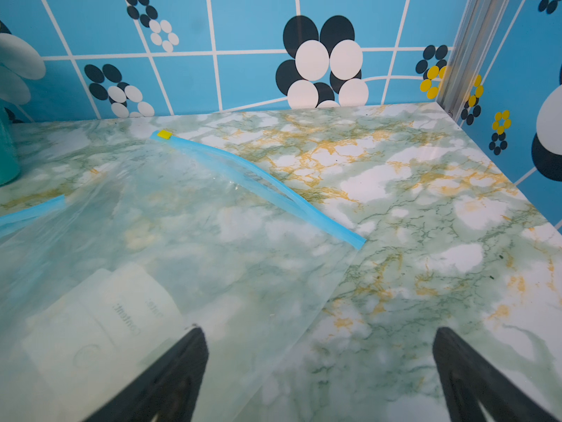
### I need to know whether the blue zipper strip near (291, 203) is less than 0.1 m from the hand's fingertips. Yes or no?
No.

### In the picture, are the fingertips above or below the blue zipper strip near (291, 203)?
Below.

